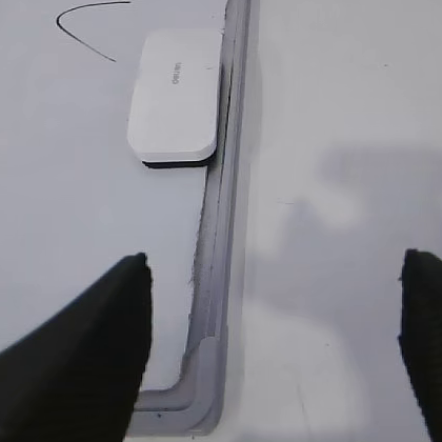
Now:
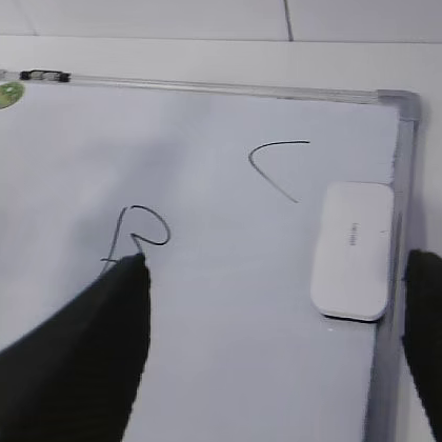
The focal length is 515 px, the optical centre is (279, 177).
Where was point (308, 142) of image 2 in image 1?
[129, 2]
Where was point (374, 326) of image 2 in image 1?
[205, 169]
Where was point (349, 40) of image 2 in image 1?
out of view
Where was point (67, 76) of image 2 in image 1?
out of view
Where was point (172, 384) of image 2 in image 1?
out of view
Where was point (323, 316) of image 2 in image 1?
[145, 165]
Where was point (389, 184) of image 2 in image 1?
[220, 32]
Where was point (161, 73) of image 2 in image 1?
out of view
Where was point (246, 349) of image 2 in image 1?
[53, 212]
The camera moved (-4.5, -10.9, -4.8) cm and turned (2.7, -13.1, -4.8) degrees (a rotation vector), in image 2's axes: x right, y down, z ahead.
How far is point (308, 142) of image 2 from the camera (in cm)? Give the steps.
Same point in image 1: (129, 2)
Lens distortion: small
Corrected for the turn = (129, 2) rotated by (-2.7, 13.1, 4.8) degrees = (265, 28)
Shift in y = 28 - 142 = -114 px
Pixels from centre = 28 - 177 = -149 px
Depth = (focal length · move down - pixels from centre · move ahead) / shift = (515 · (-10.9) - (-149) · (-4.8)) / (-114) = (-5613.5 - 715.2) / (-114) = -6328.7 / (-114) = 55.5 cm
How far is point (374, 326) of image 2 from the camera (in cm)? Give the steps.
Same point in image 1: (205, 169)
Lens distortion: small
Corrected for the turn = (205, 169) rotated by (-2.7, 13.1, 4.8) degrees = (323, 192)
Shift in y = 192 - 326 = -134 px
Pixels from centre = 192 - 177 = 15 px
Depth = (focal length · move down - pixels from centre · move ahead) / shift = (515 · (-10.9) - 15 · (-4.8)) / (-134) = (-5613.5 - (-72)) / (-134) = -5541.5 / (-134) = 41.4 cm
